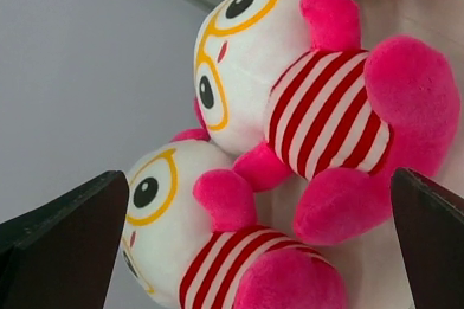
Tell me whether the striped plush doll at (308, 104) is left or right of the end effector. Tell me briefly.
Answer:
Confirmed: right.
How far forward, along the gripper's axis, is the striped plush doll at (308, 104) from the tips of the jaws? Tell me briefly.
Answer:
About 8cm, forward only.
